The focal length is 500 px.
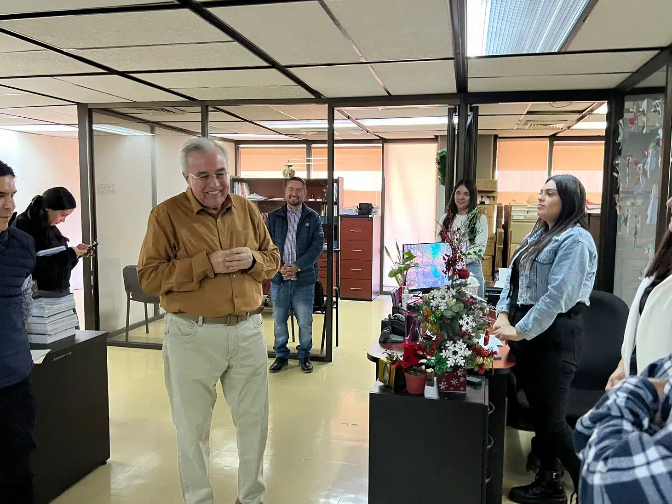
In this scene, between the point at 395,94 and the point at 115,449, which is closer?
the point at 115,449

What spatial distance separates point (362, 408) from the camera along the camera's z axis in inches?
147

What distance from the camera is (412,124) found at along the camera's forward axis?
627 centimetres

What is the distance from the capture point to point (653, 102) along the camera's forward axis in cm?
322

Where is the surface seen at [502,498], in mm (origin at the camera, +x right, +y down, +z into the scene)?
(831, 1233, 2472)

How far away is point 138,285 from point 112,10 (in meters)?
3.51

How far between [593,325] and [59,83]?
4.28 m

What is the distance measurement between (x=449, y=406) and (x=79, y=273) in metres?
8.38

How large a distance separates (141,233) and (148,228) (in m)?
3.85

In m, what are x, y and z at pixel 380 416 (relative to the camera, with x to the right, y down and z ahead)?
(0.18, 0.67, 2.02)

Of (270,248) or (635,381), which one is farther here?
(270,248)

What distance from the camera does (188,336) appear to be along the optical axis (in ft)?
7.01

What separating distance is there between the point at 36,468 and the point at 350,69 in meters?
2.99

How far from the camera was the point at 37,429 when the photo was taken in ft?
8.06

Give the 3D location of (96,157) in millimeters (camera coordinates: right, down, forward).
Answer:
(-2436, -963, 5181)

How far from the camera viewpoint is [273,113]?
17.6 feet

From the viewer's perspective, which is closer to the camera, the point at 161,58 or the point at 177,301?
the point at 177,301

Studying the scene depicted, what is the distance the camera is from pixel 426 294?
208 centimetres

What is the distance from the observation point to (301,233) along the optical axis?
4.60 meters

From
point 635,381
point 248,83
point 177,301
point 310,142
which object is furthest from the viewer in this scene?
point 310,142

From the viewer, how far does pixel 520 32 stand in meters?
2.68

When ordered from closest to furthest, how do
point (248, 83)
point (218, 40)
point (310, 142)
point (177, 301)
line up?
point (177, 301), point (218, 40), point (248, 83), point (310, 142)

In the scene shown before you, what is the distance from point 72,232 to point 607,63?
325 inches
